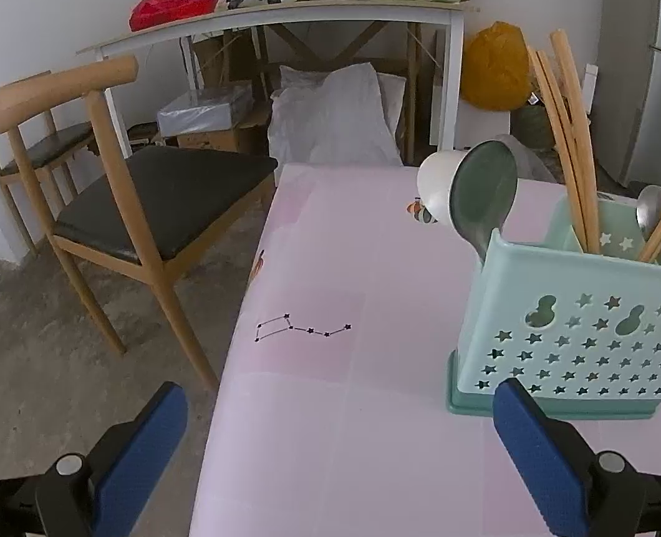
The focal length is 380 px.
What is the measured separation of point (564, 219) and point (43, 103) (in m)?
0.516

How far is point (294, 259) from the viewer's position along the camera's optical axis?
38.4 centimetres

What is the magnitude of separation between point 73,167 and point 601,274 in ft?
6.175

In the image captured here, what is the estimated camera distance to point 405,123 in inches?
61.25

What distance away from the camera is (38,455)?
644 millimetres

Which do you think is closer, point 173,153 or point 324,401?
point 324,401

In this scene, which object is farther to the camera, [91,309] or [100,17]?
[100,17]

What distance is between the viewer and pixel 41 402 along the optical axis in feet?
2.497

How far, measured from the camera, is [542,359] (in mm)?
197

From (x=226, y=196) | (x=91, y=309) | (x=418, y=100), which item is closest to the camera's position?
(x=226, y=196)

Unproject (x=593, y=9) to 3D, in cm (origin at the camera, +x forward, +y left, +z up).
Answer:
(134.5, -140.4, 142.6)

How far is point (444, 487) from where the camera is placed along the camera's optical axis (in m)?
0.204

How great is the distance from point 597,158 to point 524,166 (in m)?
0.898

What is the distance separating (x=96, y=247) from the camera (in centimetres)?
56.7

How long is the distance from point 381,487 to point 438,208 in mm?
169

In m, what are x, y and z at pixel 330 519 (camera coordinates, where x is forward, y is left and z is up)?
(0.193, 0.001, -0.149)

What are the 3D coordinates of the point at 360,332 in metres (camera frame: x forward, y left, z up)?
(0.306, -0.024, -0.051)

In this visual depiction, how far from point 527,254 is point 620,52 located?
79.63 inches

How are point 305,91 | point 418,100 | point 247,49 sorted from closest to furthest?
point 305,91 → point 418,100 → point 247,49

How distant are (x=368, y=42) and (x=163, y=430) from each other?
1.933m

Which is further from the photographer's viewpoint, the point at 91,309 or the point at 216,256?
the point at 216,256

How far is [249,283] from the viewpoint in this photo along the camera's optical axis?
39.7 cm

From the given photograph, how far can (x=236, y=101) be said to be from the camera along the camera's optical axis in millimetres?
1230
